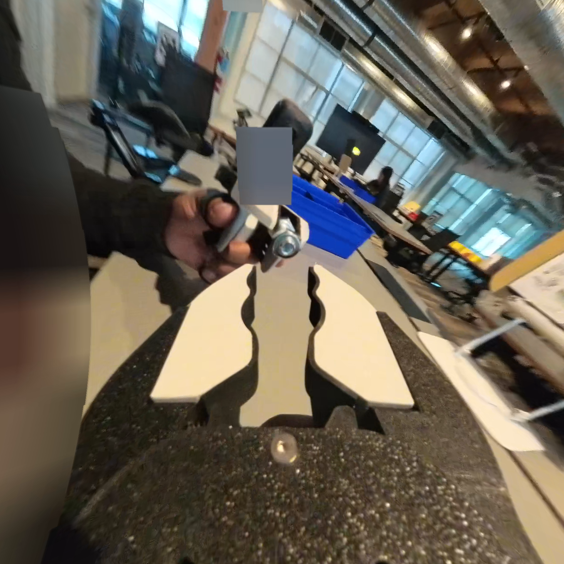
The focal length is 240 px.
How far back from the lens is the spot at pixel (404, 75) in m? The depth is 4.49 m.
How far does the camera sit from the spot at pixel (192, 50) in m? Depth: 2.49 m.
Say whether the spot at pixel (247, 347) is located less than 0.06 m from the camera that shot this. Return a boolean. False
